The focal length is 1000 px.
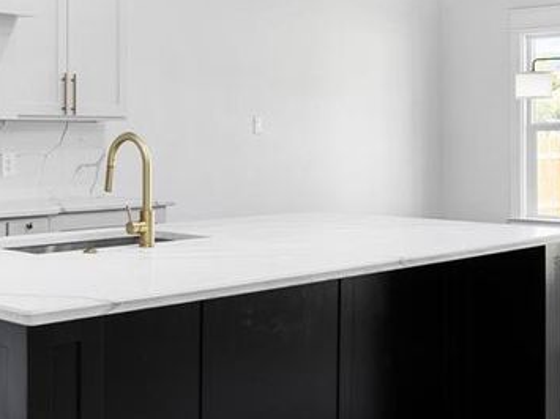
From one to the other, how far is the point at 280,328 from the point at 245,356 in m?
0.16

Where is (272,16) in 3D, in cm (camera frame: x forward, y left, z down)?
(628, 5, -122)

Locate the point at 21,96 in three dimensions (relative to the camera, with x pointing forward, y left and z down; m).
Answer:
(4.52, 1.20, -0.52)

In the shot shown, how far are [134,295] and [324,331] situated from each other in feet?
3.75

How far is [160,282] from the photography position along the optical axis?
7.39ft

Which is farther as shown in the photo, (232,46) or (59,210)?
(232,46)

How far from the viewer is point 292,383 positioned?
303 centimetres

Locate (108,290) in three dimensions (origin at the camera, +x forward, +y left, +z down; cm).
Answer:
(214, 37, 17)

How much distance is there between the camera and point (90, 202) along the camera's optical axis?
4788mm

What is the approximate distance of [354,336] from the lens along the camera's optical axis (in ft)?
10.6

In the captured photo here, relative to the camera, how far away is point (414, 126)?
761cm

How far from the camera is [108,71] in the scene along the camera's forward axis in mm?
4904

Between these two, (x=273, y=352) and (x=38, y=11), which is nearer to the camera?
(x=273, y=352)

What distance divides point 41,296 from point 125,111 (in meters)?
3.05

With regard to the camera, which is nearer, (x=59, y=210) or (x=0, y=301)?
(x=0, y=301)

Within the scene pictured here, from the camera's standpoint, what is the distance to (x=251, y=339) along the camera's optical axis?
9.49 ft

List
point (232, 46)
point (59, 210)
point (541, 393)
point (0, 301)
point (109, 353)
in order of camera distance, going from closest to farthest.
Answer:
point (0, 301) < point (109, 353) < point (541, 393) < point (59, 210) < point (232, 46)

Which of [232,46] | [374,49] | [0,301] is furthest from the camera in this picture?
[374,49]

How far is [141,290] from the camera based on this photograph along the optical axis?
2151 millimetres

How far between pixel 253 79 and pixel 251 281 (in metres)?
3.94

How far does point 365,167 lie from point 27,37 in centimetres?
319

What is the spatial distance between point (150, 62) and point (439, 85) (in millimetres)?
3041

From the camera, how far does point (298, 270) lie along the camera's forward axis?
254cm
